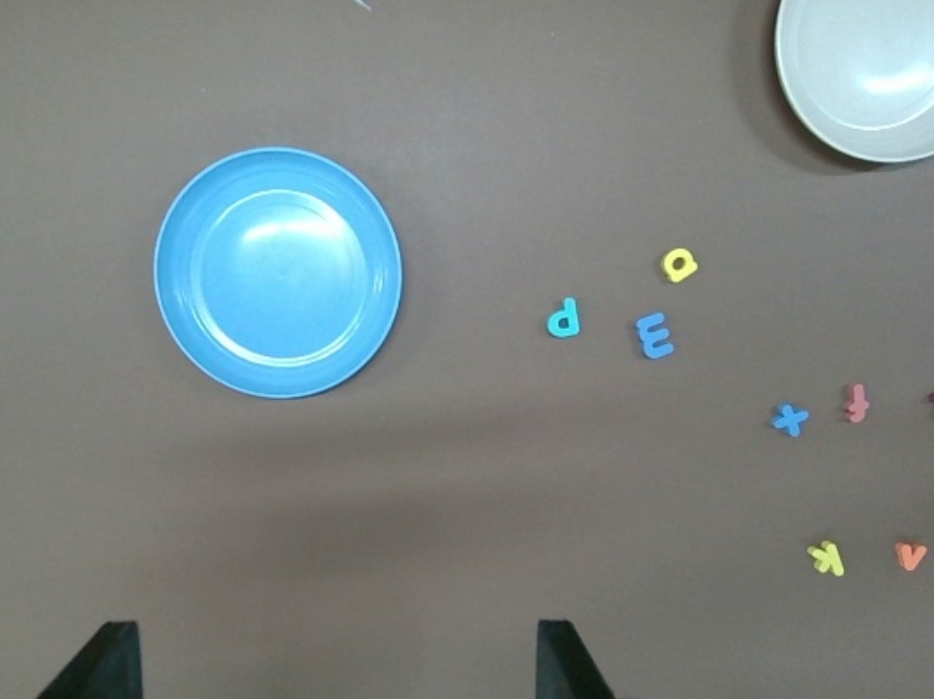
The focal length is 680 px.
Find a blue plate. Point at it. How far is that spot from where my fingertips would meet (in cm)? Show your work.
Where the fingertips would meet: at (340, 636), depth ~ 16.4 cm
Blue plate: at (279, 256), depth ~ 55.4 cm
Ahead = object depth - fingertip depth = 55.4 - 16.4 = 39.0 cm
Right of the fingertips ~ -7.5 cm
Down from the fingertips ~ -16.5 cm
Total distance = sqrt(ahead**2 + right**2 + down**2) = sqrt(39.0**2 + (-7.5)**2 + (-16.5)**2) = 43.0 cm
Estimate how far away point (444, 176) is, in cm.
54.9
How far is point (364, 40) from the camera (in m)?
0.533
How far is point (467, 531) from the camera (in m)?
0.595
